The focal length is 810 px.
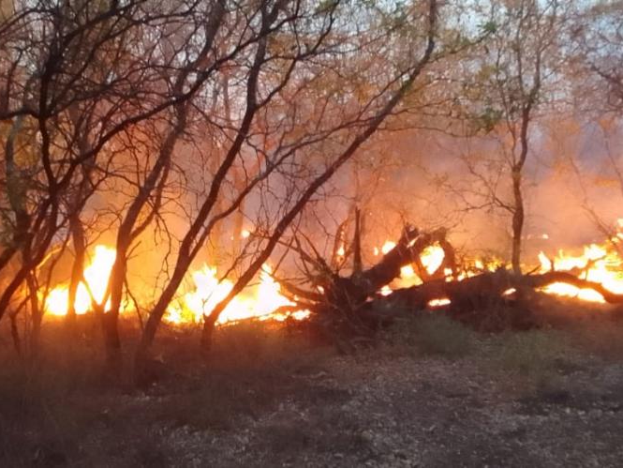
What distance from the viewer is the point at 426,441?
6.55m

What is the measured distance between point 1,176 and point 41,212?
0.71 m

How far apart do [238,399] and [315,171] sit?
260 centimetres

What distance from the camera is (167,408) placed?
7084 millimetres

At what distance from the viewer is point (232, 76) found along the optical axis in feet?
25.7

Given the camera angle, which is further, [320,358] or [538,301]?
[538,301]

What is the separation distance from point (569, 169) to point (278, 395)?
11.8 metres

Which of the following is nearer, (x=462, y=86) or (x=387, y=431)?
(x=387, y=431)

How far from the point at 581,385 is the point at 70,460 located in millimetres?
4767

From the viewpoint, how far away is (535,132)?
1524cm

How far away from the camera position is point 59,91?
564 centimetres

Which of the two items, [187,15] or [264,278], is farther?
[264,278]

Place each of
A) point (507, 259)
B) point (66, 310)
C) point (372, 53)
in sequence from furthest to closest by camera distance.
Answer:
point (507, 259) → point (66, 310) → point (372, 53)

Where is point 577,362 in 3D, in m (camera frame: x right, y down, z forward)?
(2.85, 1.38, 8.71)

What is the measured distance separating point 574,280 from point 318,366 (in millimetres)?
4357

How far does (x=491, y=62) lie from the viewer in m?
11.0

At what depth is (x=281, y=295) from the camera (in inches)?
401

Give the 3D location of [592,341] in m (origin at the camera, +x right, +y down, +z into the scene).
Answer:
(3.25, 1.25, 9.40)

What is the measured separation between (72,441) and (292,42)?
13.0 feet

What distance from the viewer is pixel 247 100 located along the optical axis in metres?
7.34

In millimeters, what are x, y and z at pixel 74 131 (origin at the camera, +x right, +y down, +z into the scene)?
(-1828, -788, 6240)

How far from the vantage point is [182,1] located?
663cm

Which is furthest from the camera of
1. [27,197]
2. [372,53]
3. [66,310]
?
[66,310]
